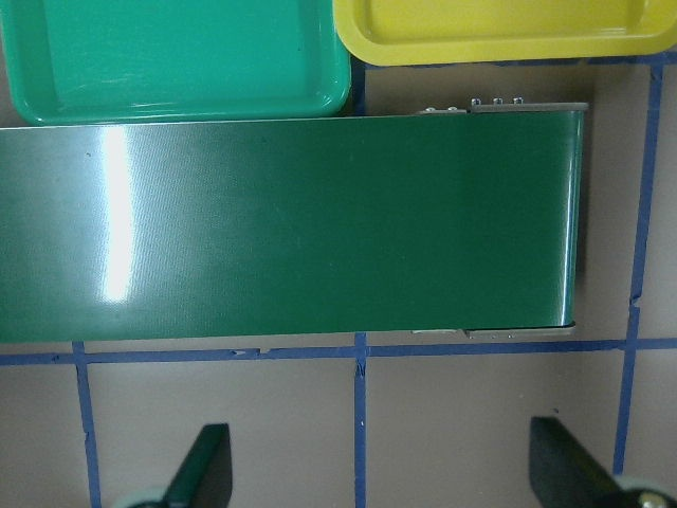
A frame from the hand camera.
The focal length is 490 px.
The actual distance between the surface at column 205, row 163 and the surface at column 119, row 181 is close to 6 centimeters.
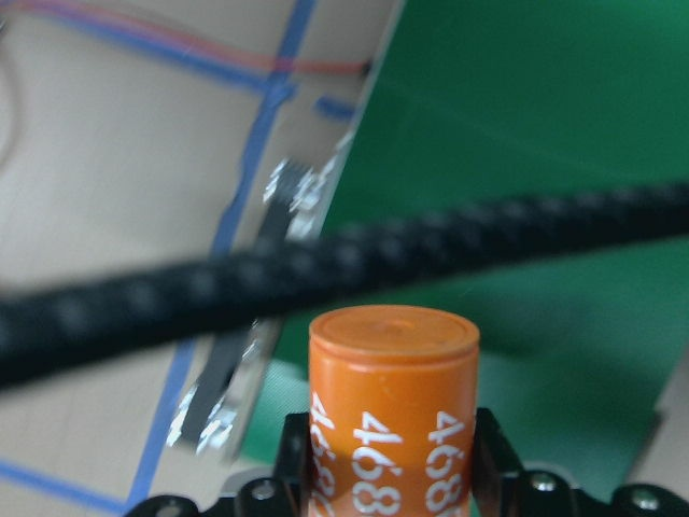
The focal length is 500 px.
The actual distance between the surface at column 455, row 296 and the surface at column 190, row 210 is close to 15 centimeters.
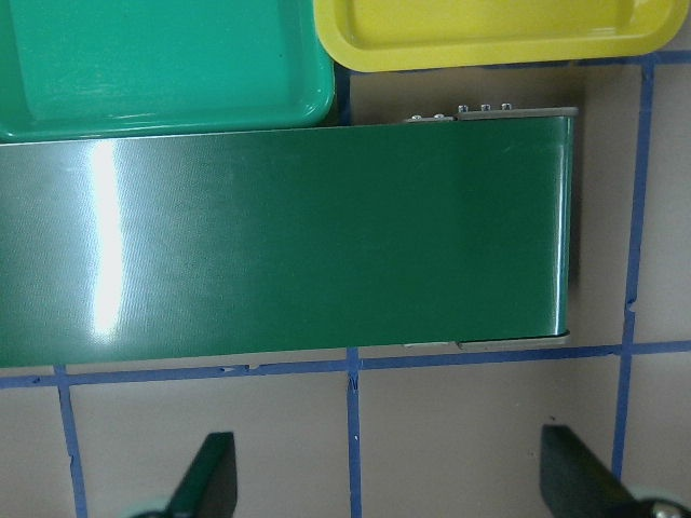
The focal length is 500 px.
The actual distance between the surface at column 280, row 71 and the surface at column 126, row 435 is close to 33 centimeters.
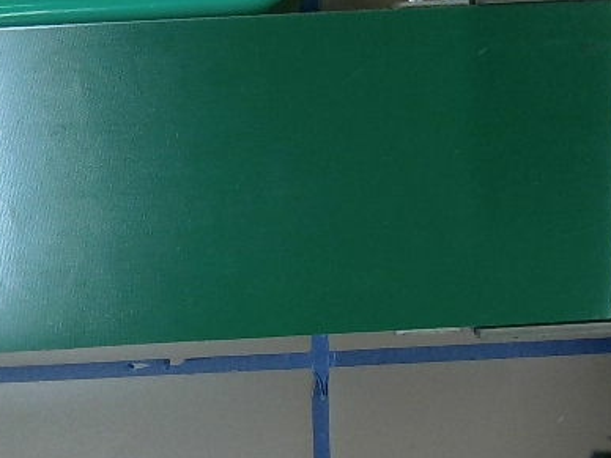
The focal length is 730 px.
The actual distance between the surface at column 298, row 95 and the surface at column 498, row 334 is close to 15 centimeters.
